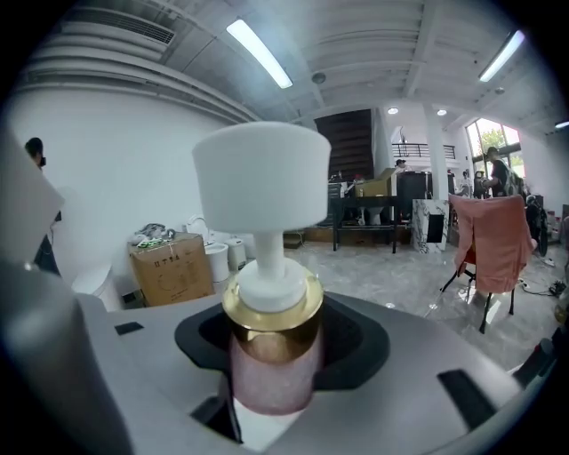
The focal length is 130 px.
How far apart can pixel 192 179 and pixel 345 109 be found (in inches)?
121.42

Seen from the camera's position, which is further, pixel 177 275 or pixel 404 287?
pixel 404 287

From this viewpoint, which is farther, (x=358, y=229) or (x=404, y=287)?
(x=358, y=229)

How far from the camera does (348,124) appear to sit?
2544 mm

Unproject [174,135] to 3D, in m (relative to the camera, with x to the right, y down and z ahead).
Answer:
(-1.529, -1.237, 1.331)

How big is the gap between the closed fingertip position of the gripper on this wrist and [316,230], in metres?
2.623

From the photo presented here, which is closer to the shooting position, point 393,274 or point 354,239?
point 393,274

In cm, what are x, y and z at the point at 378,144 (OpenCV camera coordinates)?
(221.1, -191.5, 253.1)

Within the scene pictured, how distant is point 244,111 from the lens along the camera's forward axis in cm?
190.0

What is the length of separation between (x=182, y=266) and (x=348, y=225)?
2442 millimetres

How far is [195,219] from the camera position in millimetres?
1515

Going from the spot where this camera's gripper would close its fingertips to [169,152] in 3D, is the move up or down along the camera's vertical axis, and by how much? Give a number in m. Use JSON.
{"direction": "up", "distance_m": 1.012}

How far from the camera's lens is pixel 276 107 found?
2274 mm

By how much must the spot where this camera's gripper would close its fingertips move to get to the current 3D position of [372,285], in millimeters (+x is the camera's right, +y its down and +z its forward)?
(863, 550, 1017)

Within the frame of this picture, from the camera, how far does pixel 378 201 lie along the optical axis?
1.799 m

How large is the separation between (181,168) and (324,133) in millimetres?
3145

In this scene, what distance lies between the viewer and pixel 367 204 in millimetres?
1892

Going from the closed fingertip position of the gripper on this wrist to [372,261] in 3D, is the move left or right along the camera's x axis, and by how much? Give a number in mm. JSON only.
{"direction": "right", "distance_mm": 1175}

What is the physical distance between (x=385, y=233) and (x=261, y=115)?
3.403 meters

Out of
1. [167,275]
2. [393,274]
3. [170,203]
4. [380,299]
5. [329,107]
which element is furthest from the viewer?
[329,107]

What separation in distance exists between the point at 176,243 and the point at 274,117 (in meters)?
3.251

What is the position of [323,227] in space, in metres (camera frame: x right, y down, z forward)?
(0.753, 0.063, 2.607)

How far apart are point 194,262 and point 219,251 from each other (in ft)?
1.546

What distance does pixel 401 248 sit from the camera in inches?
70.91

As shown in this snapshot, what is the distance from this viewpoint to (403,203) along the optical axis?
2.058 m

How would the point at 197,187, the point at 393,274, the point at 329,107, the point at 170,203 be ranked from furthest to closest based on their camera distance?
the point at 329,107 → the point at 197,187 → the point at 170,203 → the point at 393,274

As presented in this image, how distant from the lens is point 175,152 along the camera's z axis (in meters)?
1.388
